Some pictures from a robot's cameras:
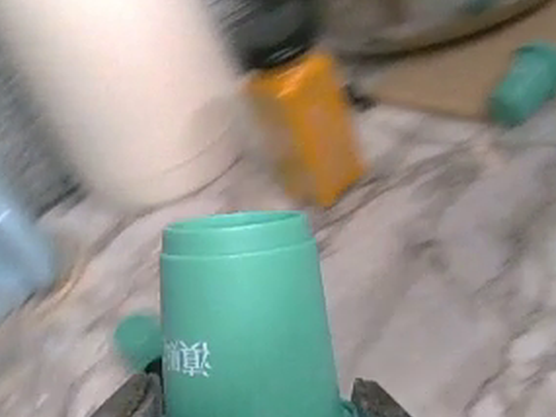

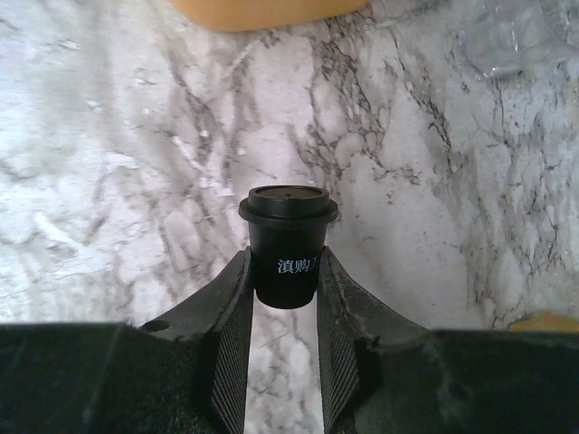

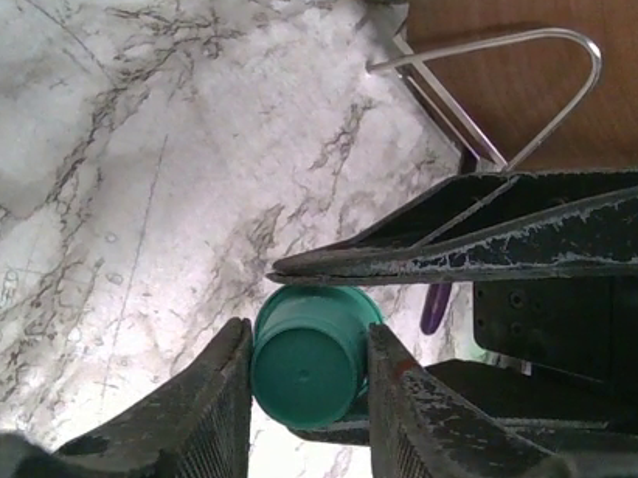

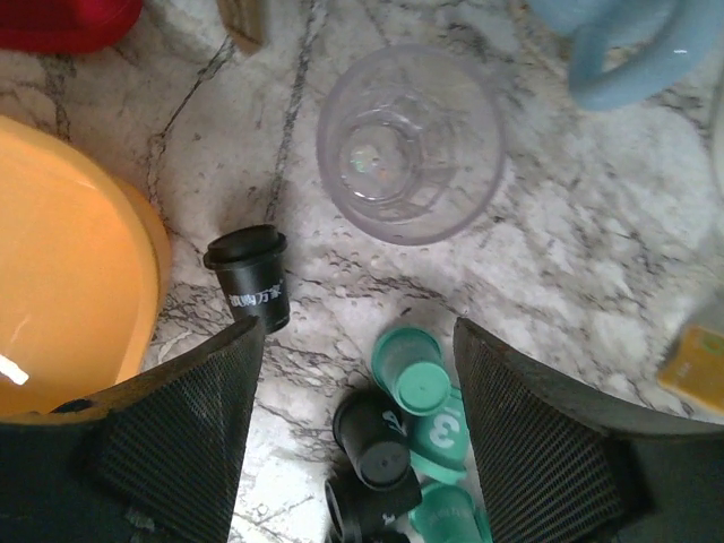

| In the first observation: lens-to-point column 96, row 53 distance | 46.4 cm |
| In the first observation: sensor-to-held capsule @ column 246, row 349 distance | 11.2 cm |
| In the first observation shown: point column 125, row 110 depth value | 48.3 cm |
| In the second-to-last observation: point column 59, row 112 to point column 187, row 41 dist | 10.4 cm |
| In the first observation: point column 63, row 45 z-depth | 46.1 cm |
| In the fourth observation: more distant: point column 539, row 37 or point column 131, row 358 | point column 539, row 37 |
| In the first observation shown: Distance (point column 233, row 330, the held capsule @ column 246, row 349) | 0.4 cm |
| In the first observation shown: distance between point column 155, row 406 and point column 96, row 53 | 37.0 cm |
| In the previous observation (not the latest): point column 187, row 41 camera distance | 39.1 cm |
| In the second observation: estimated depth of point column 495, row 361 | 3.1 cm |
